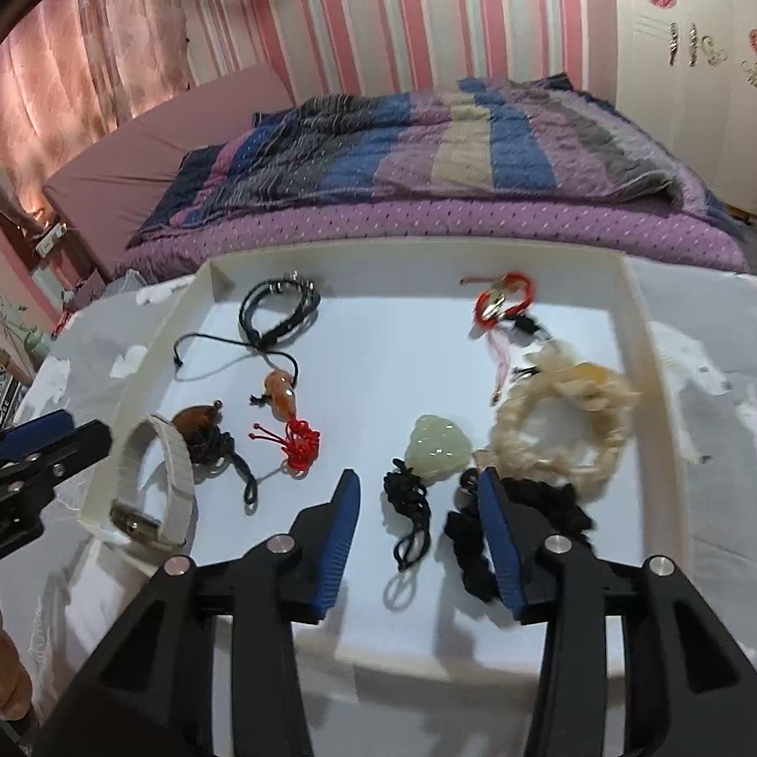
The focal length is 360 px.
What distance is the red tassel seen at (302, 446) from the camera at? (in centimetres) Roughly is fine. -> That's 18 cm.
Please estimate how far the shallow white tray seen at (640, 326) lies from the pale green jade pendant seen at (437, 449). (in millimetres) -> roughly 138 mm
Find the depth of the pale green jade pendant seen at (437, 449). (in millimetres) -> 170 mm.
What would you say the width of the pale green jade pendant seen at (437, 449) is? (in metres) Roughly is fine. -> Best guess: 0.03 m.
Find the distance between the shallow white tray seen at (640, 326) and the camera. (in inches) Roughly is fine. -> Its depth is about 7 in.
